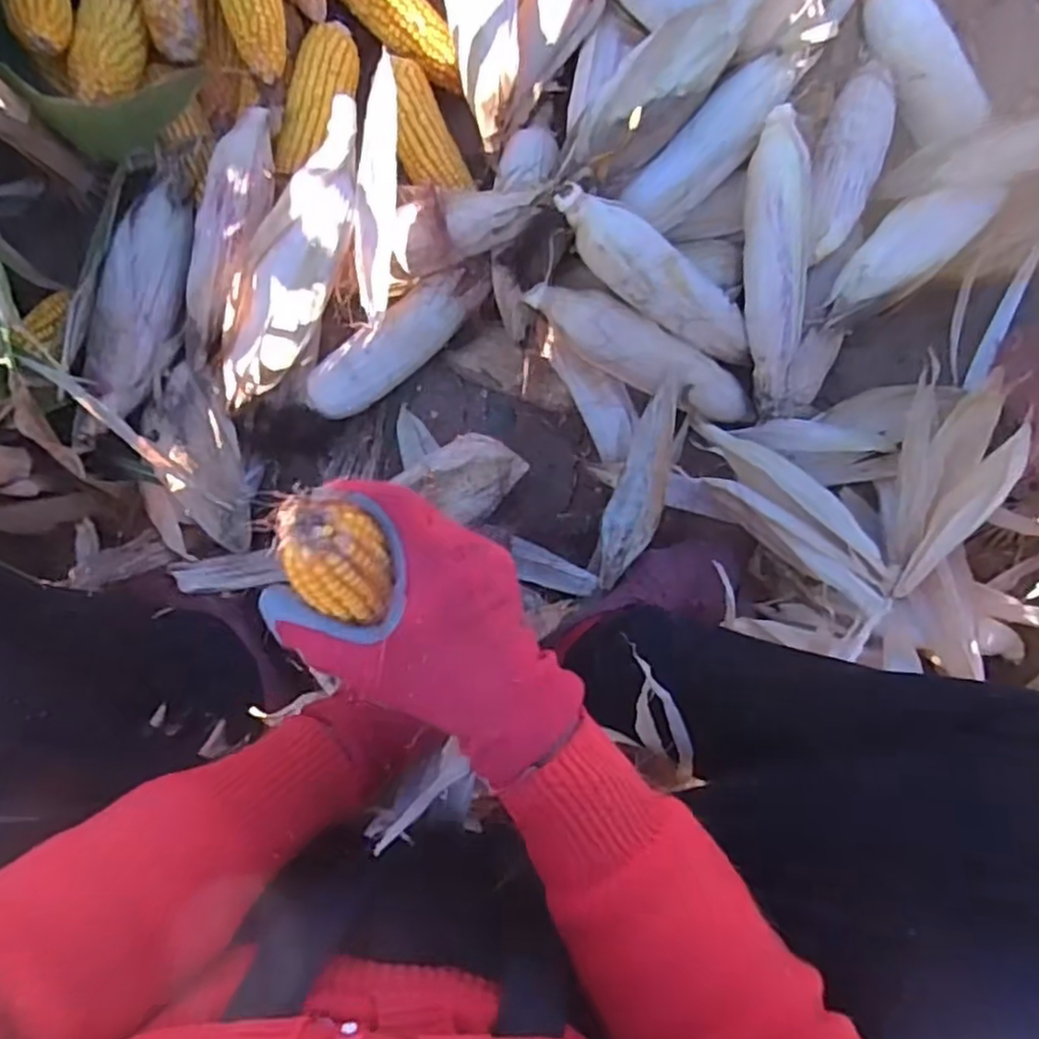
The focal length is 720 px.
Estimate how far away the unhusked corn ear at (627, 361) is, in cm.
64.4
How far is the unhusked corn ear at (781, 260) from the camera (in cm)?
62.7
